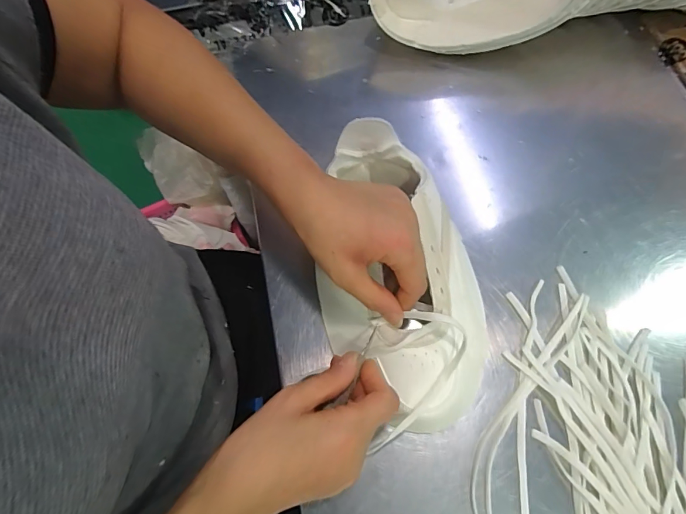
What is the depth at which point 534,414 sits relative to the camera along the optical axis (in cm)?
32.5

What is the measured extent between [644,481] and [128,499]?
1.219 feet

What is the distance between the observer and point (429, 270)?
32.1 centimetres

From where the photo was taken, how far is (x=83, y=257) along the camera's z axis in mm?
219

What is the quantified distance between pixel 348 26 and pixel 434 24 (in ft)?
0.355

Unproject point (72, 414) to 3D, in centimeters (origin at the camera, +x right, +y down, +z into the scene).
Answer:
(-12.7, 7.4, 19.7)

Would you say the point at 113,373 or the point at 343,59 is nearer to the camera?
the point at 113,373

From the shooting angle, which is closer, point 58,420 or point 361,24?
point 58,420

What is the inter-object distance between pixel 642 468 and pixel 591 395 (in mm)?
57

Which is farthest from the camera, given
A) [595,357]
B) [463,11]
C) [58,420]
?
[463,11]

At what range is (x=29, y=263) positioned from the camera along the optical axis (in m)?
0.201

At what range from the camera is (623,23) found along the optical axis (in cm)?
48.8

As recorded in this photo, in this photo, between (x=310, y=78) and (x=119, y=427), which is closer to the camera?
(x=119, y=427)

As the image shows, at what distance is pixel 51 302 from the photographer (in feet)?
0.675

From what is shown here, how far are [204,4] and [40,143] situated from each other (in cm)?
39.6

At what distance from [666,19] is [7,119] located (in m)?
0.644

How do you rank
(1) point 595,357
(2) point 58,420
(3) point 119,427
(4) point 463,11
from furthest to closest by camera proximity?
1. (4) point 463,11
2. (1) point 595,357
3. (3) point 119,427
4. (2) point 58,420

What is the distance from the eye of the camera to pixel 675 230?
0.380 meters

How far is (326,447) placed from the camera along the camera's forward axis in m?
0.239

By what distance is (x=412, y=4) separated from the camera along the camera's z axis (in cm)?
47.3

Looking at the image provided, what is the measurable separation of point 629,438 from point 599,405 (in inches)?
1.12

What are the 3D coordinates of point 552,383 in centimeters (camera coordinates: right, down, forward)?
(17.0, 10.2, 32.6)

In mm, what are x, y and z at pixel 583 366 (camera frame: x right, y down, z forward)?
(199, 90, 332)
